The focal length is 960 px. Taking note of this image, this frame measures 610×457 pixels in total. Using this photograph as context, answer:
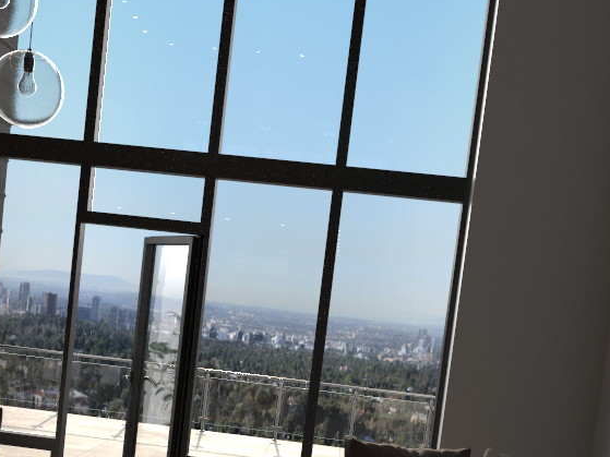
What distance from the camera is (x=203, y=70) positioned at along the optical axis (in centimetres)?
670

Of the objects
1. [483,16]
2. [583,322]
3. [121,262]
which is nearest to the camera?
[583,322]

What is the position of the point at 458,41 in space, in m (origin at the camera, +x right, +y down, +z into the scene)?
(1.00, -1.19, 6.66)

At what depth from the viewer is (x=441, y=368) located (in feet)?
20.9

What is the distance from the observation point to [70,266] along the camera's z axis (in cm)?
661

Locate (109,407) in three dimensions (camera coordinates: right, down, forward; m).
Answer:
(-2.32, 2.11, 11.10)

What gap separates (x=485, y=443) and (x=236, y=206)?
2291 millimetres

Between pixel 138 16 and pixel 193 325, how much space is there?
83.5 inches

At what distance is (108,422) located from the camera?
10827mm

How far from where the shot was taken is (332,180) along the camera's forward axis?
256 inches

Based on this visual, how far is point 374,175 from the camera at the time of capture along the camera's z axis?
21.3 ft

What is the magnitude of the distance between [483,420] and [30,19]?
4263mm

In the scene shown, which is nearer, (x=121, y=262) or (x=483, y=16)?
(x=483, y=16)

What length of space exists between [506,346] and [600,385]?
2.10 feet

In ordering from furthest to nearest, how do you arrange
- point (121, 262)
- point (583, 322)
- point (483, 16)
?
point (121, 262), point (483, 16), point (583, 322)

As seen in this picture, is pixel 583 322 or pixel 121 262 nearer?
pixel 583 322

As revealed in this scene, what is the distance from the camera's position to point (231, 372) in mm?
6509

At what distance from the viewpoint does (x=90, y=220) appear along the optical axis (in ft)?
21.4

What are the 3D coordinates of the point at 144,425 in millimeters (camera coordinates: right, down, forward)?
(-1195, 1460, 6960)

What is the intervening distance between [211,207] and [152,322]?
1122 mm

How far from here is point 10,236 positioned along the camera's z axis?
6649mm

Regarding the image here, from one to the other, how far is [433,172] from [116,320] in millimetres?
18583
